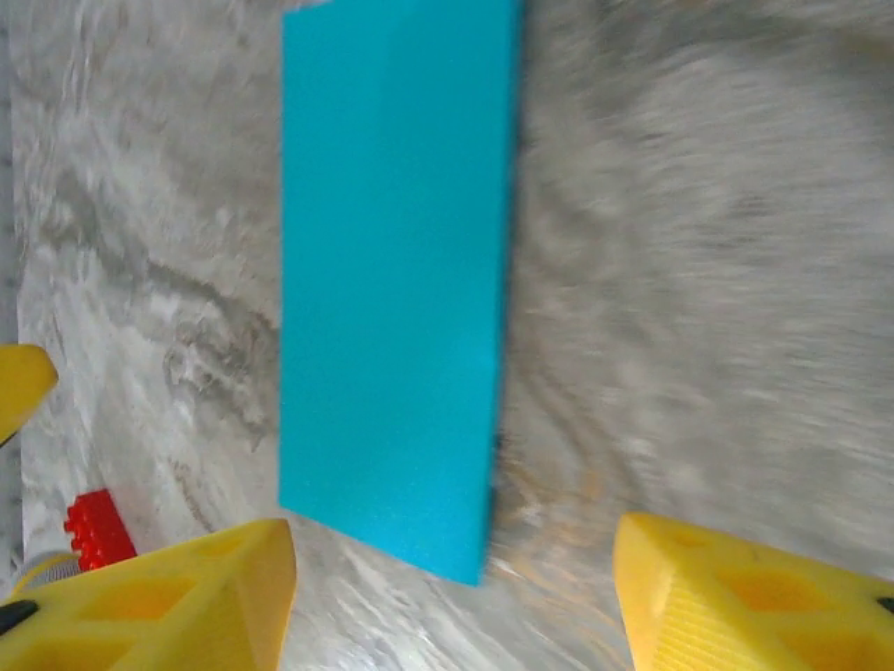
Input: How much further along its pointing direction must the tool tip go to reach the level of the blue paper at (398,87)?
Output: 5.1 in more.
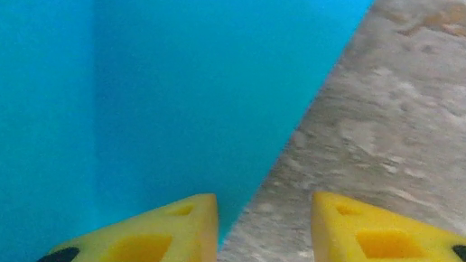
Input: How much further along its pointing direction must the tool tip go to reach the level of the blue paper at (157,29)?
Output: 0.7 in more.
